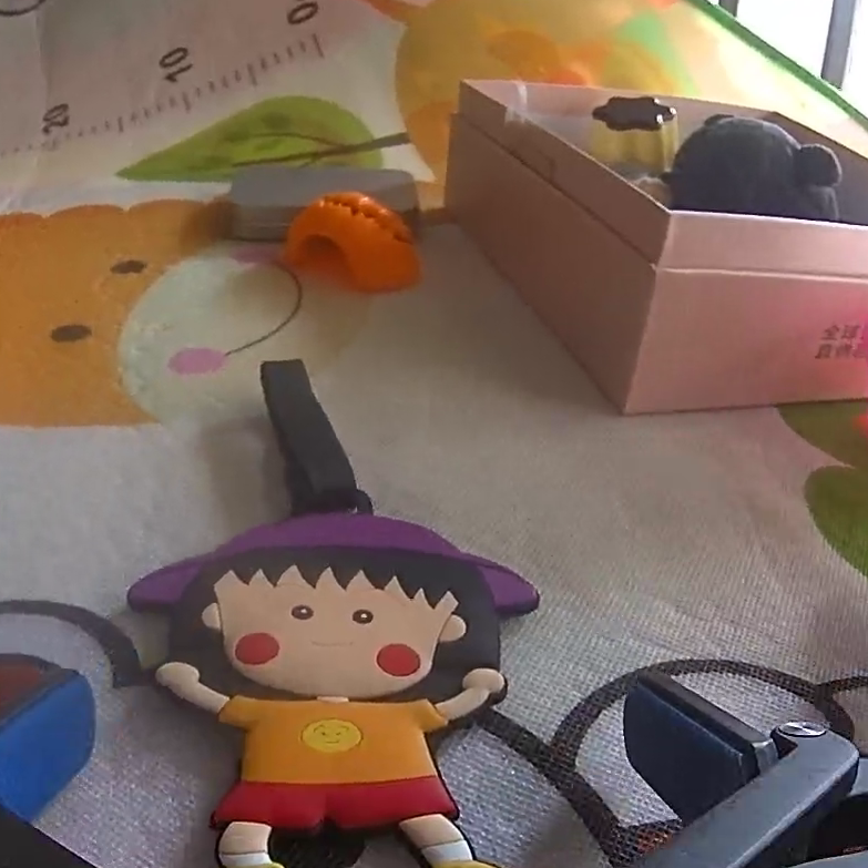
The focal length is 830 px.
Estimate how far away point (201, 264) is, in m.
0.333
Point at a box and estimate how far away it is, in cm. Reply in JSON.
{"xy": [676, 308], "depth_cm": 22.9}
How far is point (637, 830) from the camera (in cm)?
13.9
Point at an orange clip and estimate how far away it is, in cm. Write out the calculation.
Position in the image: (350, 238)
Edges: (294, 218), (419, 264)
Apparent size = sqrt((419 - 294)^2 + (264 - 218)^2) = 133 px
Actual size: about 5.4 cm
Depth = focal length * actual size / apparent size = 830 * 5.4 / 133 = 33.7 cm
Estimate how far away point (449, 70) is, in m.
0.490
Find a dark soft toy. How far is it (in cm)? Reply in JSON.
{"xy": [738, 163], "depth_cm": 29.4}
